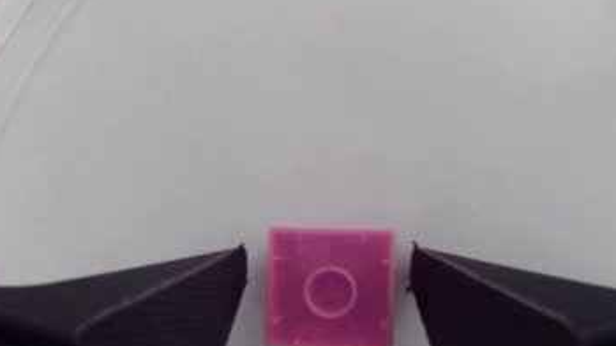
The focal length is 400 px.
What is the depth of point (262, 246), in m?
0.120
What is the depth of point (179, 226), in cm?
12.4
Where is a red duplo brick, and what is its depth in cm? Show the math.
Position in the image: (330, 290)
Edge pixels: (265, 290), (394, 292)
Size in the image = √((394 - 265)² + (292 - 290)²) = 129 px
True size ≈ 3.2 cm
Depth = focal length · true size / size in the image = 400 · 3.2 / 129 = 9.9 cm
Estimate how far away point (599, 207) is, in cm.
11.2
